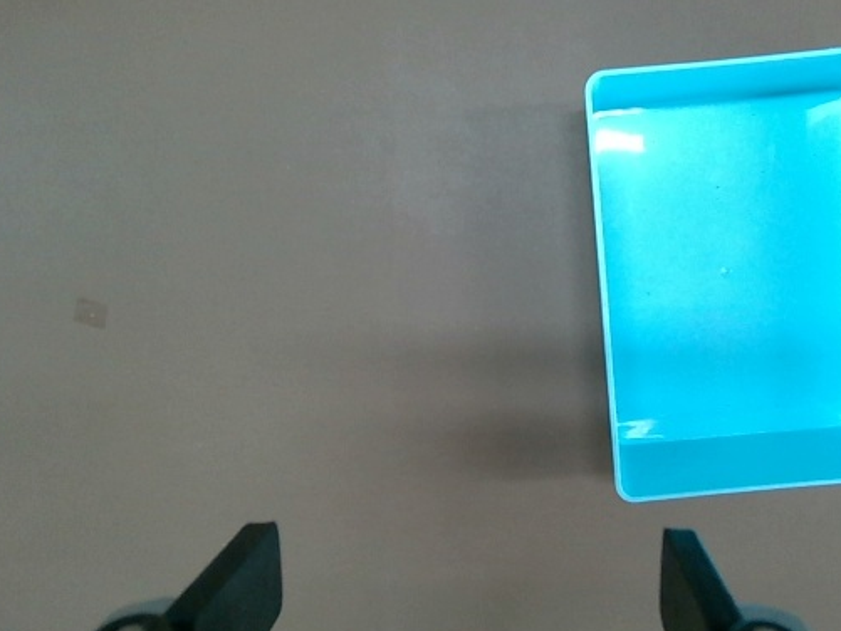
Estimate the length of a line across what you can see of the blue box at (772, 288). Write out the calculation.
Actual size: about 32.3 cm
Edges: (755, 58), (788, 485)
Size in the image = sqrt((788 - 755)^2 + (485 - 58)^2) = 428 px
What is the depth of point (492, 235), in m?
0.57
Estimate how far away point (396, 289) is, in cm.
57.6
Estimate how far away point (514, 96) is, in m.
0.56
